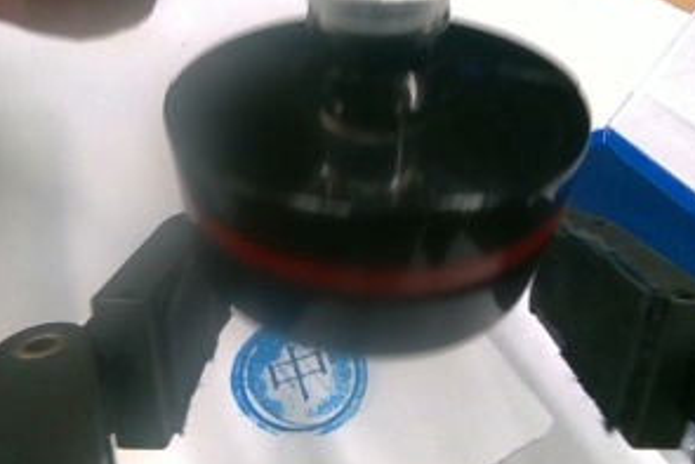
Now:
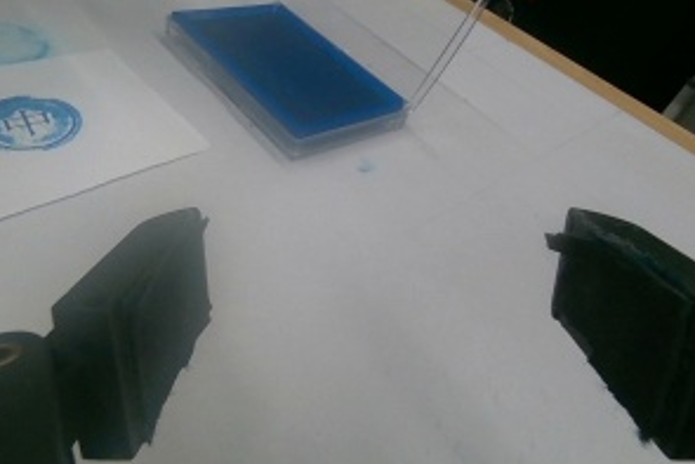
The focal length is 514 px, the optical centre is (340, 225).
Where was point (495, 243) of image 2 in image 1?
out of view
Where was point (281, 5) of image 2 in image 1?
[611, 131]
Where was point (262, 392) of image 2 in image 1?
out of view
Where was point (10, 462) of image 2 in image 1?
on the gripper
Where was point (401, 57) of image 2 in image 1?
out of view
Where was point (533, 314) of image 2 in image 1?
out of view
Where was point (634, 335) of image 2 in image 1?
on the gripper
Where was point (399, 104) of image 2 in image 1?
out of view
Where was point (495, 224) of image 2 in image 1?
out of view
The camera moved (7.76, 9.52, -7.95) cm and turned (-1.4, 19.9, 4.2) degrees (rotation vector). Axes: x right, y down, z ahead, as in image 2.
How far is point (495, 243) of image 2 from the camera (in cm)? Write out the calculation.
Same point in image 1: out of view, so can't triangulate
Depth by eye ≈ 25.9 cm
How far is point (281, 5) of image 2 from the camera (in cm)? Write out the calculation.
Same point in image 1: (611, 131)
Lens distortion: small
Without the rotation = (611, 131) rotated by (1.4, -19.9, -4.2) degrees = (405, 117)
Shift in x = 405 - 281 = 124 px
Pixels from centre = 405 - 340 = 65 px
Depth = (focal length × move right - pixels from centre × move ahead) / shift = (514 × 7.76 - 65 × (-7.95)) / 124 = (3988.64 - (-516.75)) / 124 = 4505.39 / 124 = 36.3 cm
